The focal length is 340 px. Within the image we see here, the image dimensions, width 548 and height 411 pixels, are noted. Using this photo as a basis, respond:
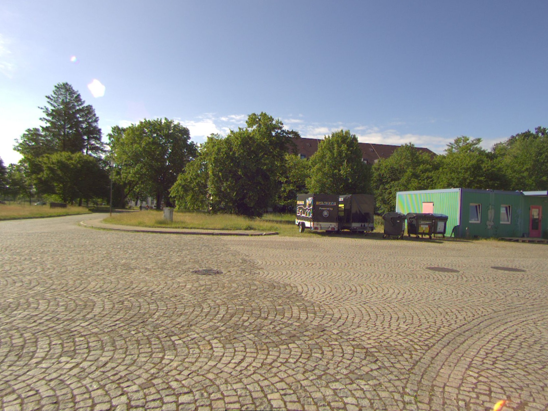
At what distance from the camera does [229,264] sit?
8.41 metres

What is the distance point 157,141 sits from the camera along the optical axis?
61373 mm

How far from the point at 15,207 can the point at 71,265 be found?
123 feet

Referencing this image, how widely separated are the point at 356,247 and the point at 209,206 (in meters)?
30.6

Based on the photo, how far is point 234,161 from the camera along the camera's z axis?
35930 mm

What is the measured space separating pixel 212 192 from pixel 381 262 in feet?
105

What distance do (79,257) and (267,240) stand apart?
314 inches

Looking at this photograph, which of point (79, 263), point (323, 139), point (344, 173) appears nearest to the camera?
point (79, 263)

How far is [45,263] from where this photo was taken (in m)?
7.49

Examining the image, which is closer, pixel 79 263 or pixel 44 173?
pixel 79 263

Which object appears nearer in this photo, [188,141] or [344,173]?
[344,173]

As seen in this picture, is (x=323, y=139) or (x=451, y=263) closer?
(x=451, y=263)

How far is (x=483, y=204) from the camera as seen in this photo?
876 inches

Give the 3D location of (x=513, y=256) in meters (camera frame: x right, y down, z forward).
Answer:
(9.17, 1.89, 13.45)

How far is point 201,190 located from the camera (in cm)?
3894

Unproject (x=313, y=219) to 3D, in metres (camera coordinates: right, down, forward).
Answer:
(2.27, 0.75, 19.69)

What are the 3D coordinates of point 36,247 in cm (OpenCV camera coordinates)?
(-706, 120, 965)

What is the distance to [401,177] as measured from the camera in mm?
65857

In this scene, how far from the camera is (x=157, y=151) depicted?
196 feet

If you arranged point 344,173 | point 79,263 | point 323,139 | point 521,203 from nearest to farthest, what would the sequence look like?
point 79,263 < point 521,203 < point 344,173 < point 323,139

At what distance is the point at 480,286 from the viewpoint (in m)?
7.42

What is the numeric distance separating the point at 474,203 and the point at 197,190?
30.6 meters

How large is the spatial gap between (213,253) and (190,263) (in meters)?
1.90
